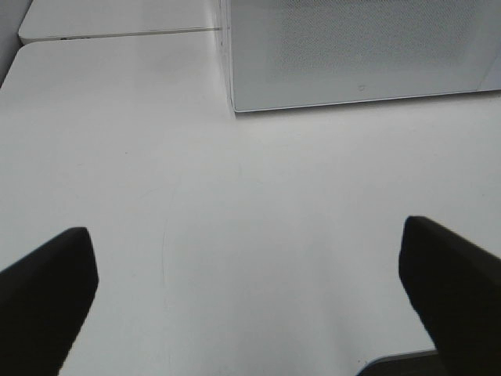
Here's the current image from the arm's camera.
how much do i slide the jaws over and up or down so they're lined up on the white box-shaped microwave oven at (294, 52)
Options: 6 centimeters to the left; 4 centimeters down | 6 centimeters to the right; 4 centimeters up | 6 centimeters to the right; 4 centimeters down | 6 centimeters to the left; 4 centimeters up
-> 6 centimeters to the right; 4 centimeters up
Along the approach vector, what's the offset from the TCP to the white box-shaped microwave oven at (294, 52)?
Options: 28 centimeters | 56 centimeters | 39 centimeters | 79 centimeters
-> 39 centimeters
